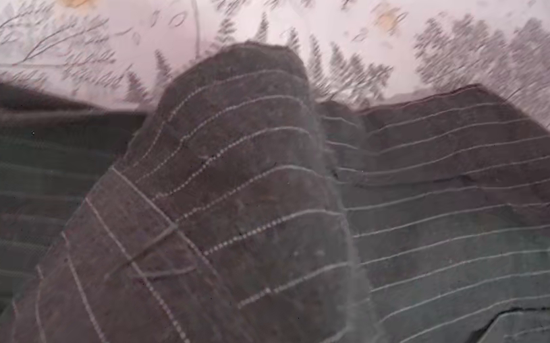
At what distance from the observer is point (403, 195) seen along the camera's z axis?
0.244 meters

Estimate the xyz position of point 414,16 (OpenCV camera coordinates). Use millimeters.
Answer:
(81, -88, 306)

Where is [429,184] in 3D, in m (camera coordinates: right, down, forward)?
(0.075, 0.007, 0.253)

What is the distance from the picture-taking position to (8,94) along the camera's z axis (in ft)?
0.633

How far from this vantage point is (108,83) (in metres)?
0.222

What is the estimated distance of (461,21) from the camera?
1.048 ft

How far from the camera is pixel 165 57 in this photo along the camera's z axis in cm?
23.7

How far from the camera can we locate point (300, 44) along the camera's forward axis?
0.889 feet

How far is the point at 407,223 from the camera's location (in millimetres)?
236

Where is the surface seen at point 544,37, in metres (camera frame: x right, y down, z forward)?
(0.169, -0.081, 0.343)

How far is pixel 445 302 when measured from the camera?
0.233 meters

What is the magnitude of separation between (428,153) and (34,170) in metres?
0.200

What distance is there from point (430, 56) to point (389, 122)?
0.227 feet

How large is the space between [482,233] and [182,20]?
18.5cm

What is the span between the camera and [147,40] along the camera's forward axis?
23.5 centimetres
